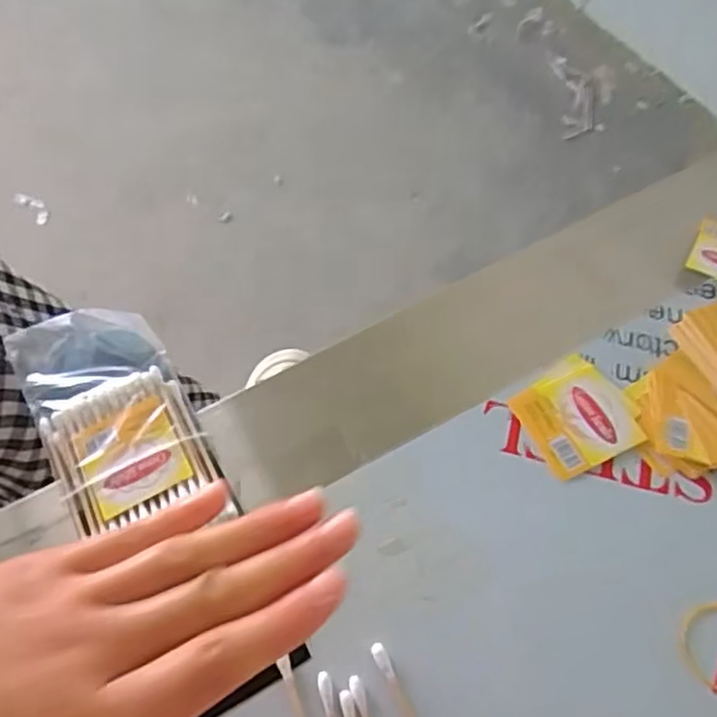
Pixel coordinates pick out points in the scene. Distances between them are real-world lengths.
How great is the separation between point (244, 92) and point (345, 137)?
16.2 centimetres

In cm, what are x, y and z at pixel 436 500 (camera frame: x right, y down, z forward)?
(3.2, 5.9, 28.5)

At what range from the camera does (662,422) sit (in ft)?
0.97

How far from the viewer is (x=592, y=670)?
9.93 inches

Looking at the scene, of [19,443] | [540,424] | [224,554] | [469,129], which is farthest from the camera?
[469,129]

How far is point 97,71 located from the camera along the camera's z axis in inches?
43.98

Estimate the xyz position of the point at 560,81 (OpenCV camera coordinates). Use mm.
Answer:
(308, -422, 1050)

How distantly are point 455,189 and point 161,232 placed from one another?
426 millimetres

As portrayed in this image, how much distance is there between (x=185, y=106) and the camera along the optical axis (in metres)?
1.02

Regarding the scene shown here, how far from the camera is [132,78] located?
1085mm

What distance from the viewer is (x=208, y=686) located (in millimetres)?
199

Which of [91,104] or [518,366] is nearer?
[518,366]

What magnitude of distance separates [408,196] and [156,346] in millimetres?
714

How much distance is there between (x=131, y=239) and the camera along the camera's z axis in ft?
3.19

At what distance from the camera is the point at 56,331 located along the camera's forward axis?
32.8 cm

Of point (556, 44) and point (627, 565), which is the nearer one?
point (627, 565)

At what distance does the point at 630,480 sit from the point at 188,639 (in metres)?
0.19

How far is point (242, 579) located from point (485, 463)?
0.12 m

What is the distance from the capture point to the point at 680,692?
0.812ft

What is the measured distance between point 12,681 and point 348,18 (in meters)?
1.15

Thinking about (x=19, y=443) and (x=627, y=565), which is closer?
(x=627, y=565)

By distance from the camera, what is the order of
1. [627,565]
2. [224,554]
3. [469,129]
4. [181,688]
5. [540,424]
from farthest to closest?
1. [469,129]
2. [540,424]
3. [627,565]
4. [224,554]
5. [181,688]

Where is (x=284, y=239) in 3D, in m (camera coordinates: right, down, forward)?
(-0.107, -0.170, 0.988)
